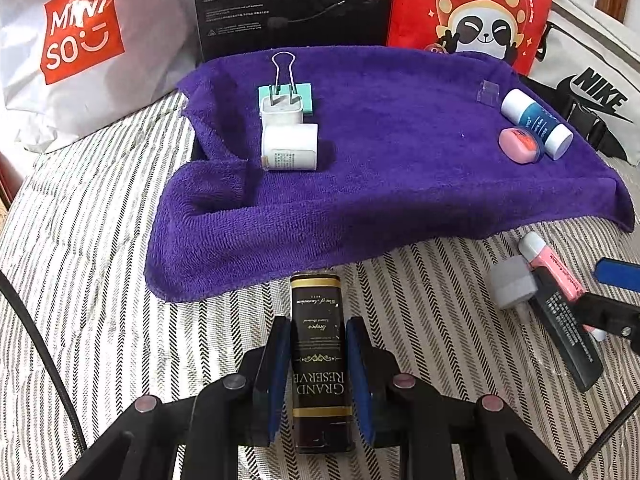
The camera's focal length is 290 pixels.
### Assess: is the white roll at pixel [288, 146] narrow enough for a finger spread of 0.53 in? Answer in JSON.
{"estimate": false}

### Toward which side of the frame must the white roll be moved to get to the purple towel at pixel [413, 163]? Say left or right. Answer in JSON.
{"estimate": "right"}

